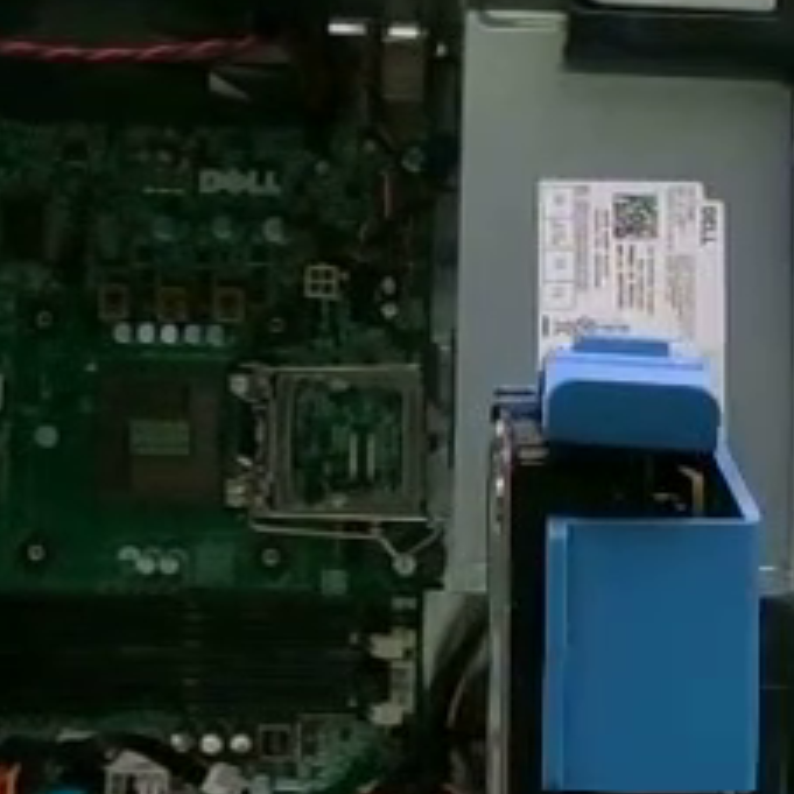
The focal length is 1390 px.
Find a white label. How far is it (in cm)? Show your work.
Location: (627, 260)
Endpoints: (540, 286), (725, 286)
Size in the image = 725 - 540 = 185 px
Physical size: about 4.2 cm
Depth = focal length * physical size / size in the image = 1390 * 4.2 / 185 = 31.6 cm
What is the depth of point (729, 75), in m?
0.318
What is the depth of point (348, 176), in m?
0.452
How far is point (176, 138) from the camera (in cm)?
44.9
